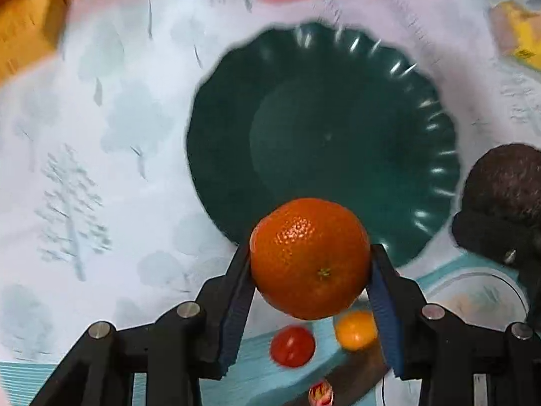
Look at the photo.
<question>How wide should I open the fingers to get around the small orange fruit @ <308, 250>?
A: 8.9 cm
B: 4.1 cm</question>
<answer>B</answer>
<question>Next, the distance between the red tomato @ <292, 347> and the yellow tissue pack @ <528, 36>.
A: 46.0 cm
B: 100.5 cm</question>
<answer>A</answer>
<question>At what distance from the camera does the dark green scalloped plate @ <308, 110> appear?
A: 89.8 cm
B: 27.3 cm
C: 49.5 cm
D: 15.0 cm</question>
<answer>B</answer>
